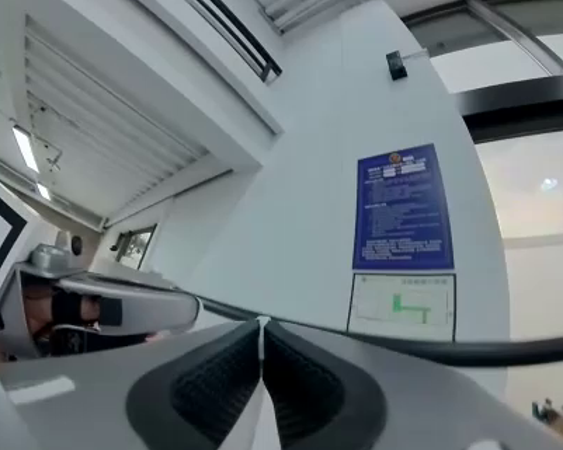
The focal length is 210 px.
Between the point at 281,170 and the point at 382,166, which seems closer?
the point at 382,166

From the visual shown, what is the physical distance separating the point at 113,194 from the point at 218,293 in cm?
334.3

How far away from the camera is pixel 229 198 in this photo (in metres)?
1.351

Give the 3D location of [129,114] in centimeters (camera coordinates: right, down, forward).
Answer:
(-120.6, -88.7, 134.4)

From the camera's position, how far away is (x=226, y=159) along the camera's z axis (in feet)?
4.207

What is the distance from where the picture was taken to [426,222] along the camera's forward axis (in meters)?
0.571

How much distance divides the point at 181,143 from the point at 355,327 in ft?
5.909

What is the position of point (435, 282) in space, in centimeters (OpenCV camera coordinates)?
(41.2, 15.4, 49.1)

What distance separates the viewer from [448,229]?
0.522 m

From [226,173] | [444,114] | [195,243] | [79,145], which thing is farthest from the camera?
[79,145]

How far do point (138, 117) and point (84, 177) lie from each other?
2.327 metres

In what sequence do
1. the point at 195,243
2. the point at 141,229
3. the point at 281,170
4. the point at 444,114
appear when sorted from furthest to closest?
the point at 141,229 → the point at 195,243 → the point at 281,170 → the point at 444,114

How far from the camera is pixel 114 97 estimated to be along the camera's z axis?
117.8 centimetres

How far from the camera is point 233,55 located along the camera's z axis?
1.007m

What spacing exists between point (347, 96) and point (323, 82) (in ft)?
1.185

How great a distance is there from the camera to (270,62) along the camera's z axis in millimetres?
1744

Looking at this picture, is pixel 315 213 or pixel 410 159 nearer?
pixel 410 159

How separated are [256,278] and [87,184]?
3853mm

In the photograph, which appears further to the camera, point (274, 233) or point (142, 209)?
point (142, 209)

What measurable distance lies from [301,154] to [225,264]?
70.1 centimetres

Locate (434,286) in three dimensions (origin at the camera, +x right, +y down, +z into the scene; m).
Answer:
(0.407, 0.165, 0.490)

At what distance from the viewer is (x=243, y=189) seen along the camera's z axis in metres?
1.289

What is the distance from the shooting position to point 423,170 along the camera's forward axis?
25.06 inches
